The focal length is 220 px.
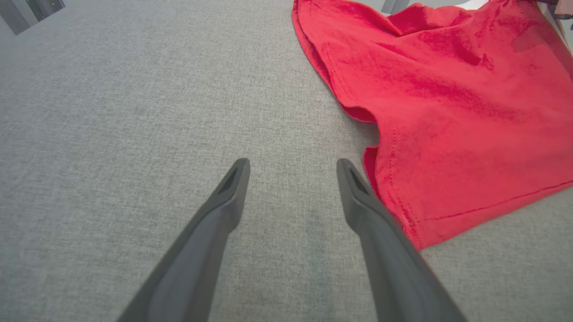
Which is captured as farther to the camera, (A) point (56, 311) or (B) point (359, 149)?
(B) point (359, 149)

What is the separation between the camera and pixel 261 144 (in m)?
0.15

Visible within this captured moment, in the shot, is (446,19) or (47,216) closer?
(47,216)

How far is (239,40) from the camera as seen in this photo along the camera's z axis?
0.720 feet

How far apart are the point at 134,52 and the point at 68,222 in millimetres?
151

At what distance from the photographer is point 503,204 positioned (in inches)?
5.86

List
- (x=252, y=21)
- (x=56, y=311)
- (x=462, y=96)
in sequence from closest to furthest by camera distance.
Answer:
(x=56, y=311), (x=462, y=96), (x=252, y=21)

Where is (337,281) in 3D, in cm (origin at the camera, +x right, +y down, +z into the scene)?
(2.8, 6.9, 11.7)

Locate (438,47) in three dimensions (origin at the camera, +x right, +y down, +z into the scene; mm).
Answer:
(175, -123, 243)

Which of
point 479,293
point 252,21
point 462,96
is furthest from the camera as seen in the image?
point 252,21

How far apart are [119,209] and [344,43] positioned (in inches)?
9.05

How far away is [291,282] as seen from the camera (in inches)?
4.49

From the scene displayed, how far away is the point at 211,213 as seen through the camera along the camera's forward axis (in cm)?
7.3

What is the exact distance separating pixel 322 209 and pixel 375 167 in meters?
0.05

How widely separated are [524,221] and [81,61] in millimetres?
371

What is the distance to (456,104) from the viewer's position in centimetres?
19.3

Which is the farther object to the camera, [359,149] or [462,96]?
[462,96]

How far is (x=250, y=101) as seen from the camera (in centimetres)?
17.1

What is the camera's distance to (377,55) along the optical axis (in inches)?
8.00

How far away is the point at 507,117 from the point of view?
0.635 ft

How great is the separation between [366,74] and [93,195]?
0.22 metres

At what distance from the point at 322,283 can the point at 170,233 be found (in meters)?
0.09

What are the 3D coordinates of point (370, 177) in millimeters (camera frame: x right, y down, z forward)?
(57, 15, 145)
